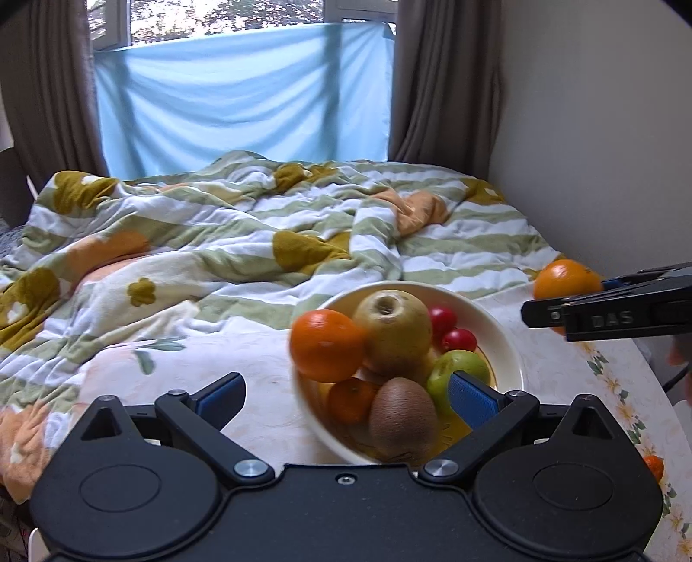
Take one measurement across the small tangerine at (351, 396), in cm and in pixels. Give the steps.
Actual span: about 3.4 cm
Edges: (341, 422), (358, 379)
Span in pixels = sqrt((358 - 341)^2 + (422 - 379)^2) = 46 px
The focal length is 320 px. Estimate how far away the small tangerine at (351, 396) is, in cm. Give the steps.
Distance = focal length * actual span / span in pixels = 320 * 3.4 / 46 = 23.7 cm
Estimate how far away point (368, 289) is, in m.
0.316
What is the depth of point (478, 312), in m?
0.296
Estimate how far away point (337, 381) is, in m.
0.228
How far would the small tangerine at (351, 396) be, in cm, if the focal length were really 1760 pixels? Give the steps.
Distance = focal length * actual span / span in pixels = 1760 * 3.4 / 46 = 130.1 cm
